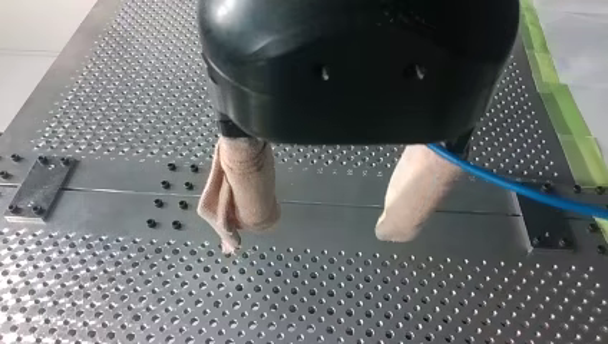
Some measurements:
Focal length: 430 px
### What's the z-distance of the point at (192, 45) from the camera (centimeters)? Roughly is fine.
76

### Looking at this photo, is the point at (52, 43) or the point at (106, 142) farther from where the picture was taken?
point at (52, 43)

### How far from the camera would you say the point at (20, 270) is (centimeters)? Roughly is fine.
49

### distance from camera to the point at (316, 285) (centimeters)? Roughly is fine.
48

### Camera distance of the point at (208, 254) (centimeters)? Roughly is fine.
50

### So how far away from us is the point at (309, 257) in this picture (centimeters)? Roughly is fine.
50

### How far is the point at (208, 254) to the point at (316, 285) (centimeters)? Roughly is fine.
13

